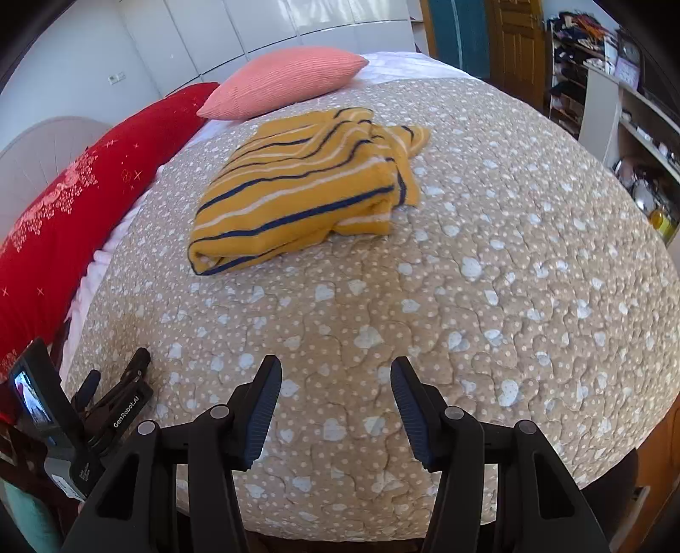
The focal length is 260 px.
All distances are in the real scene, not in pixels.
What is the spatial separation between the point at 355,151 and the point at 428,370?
155 millimetres

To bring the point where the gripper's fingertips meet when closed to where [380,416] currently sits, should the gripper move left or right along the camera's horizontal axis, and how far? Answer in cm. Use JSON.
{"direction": "right", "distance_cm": 2.5}

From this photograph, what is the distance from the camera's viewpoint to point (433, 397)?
0.274 ft

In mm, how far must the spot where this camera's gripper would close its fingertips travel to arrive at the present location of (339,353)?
37

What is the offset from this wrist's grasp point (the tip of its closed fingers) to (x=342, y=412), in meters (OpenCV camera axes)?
(0.003, 0.035, 0.018)

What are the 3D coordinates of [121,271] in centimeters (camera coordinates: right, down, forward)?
(-33.3, -3.5, 30.6)

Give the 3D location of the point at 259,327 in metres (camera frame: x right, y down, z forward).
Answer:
(-0.057, 0.026, 0.190)

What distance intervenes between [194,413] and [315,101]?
2.011 feet

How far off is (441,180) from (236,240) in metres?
0.20

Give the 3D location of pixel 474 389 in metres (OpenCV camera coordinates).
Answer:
(0.082, 0.057, 0.133)

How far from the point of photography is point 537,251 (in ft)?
0.54

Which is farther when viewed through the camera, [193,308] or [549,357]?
[193,308]

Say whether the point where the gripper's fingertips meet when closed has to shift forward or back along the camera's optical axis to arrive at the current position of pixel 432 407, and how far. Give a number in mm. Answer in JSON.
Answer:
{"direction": "back", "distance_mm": 51}

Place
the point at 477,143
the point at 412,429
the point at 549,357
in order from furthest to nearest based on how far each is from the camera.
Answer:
the point at 477,143
the point at 549,357
the point at 412,429

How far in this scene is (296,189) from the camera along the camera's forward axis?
17.4 centimetres

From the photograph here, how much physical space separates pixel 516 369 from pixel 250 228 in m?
0.21

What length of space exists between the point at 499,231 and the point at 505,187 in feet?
0.23

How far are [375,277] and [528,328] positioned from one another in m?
0.12

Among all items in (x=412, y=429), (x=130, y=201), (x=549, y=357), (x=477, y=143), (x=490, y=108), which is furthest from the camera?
(x=130, y=201)

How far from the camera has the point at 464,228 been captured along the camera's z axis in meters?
0.20

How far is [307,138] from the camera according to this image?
0.22 meters

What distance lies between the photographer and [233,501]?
0.04m

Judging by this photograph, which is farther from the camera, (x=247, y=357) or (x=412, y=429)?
(x=247, y=357)

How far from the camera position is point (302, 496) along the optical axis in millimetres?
128

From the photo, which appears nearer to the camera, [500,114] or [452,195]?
[452,195]

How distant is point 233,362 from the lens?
0.588ft

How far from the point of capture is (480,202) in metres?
0.21
